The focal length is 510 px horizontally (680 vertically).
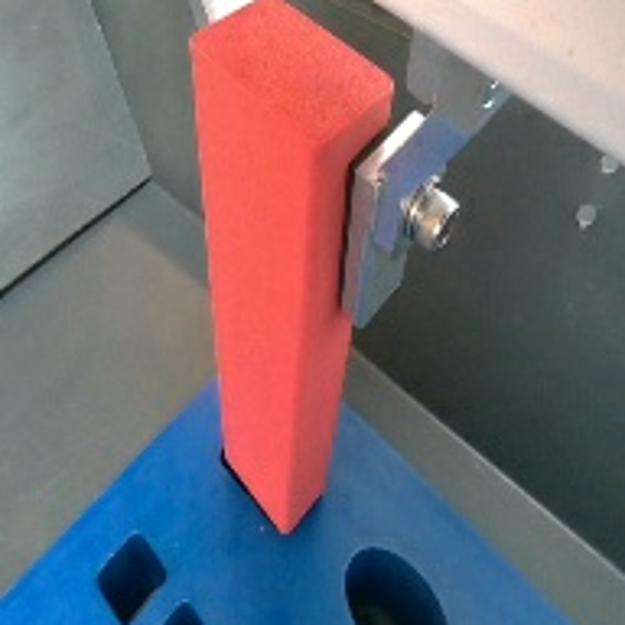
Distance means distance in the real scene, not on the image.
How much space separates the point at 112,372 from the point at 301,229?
0.242 meters

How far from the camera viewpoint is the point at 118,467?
284 millimetres

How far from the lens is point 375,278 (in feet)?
0.422

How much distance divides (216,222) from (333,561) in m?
0.126

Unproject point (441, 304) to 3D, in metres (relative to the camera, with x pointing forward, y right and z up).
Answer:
(0.290, 0.072, 0.003)

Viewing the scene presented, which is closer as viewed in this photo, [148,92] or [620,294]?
[620,294]

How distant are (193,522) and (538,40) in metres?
0.196

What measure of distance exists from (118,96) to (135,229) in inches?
3.52

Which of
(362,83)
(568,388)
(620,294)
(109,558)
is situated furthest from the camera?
(568,388)

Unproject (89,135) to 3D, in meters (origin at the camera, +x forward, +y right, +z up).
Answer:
(0.392, -0.176, 0.105)

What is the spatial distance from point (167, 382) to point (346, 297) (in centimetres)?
21.2

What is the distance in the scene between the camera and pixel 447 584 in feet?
0.686

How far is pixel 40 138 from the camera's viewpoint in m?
0.371

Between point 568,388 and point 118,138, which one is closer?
point 568,388

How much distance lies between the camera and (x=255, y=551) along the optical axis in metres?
0.213

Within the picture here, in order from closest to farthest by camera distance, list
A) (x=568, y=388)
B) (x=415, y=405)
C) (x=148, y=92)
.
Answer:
1. (x=568, y=388)
2. (x=415, y=405)
3. (x=148, y=92)

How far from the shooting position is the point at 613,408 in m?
0.249

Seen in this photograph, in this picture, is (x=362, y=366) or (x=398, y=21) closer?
(x=398, y=21)

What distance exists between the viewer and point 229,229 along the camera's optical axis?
136 mm

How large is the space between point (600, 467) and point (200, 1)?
24.8 centimetres

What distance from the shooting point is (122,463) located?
11.24 inches

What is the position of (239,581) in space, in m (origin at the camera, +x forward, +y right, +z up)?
(0.206, -0.030, -0.083)

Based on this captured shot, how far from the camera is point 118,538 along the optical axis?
0.212 metres
